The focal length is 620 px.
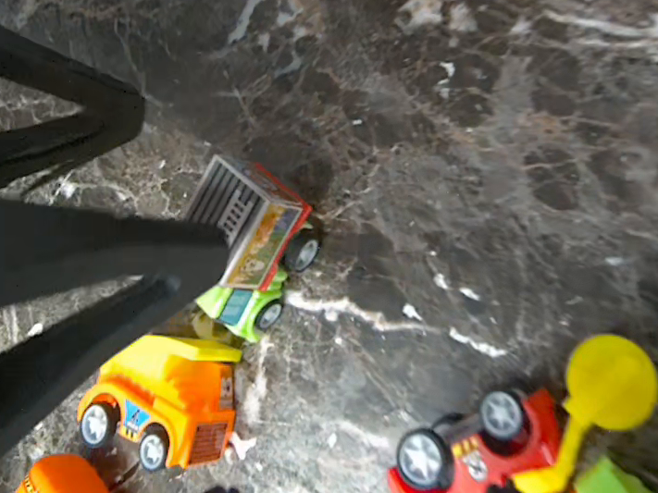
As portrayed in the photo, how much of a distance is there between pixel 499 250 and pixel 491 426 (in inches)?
2.00

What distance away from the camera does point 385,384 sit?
0.660 ft

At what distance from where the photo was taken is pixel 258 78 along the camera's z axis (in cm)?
23.4

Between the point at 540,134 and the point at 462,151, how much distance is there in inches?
0.95

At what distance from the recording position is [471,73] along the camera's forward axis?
19.5 cm

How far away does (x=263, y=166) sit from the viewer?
23.0 centimetres

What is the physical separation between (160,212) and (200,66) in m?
0.057

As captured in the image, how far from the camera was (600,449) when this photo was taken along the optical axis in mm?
169

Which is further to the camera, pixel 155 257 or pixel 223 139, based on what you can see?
pixel 223 139

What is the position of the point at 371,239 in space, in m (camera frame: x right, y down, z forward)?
(0.014, -0.003, 0.207)

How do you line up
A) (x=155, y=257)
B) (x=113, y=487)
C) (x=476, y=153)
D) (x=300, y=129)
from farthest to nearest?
(x=113, y=487)
(x=300, y=129)
(x=476, y=153)
(x=155, y=257)

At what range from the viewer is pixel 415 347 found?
198 mm

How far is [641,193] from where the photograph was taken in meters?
0.170

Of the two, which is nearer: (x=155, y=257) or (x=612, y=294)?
(x=155, y=257)

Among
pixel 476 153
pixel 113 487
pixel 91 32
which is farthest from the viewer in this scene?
pixel 91 32

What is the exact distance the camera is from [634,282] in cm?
17.0

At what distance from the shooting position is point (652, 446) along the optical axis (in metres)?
0.166

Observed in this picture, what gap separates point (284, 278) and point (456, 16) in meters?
0.100

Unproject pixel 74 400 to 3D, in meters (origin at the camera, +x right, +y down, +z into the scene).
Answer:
(-0.100, 0.054, 0.261)

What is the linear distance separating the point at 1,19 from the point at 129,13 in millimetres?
89

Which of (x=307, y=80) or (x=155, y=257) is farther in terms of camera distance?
(x=307, y=80)

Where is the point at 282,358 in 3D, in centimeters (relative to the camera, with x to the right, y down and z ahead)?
(-1.5, 3.4, 21.9)

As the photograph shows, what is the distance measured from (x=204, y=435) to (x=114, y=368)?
1.48 inches
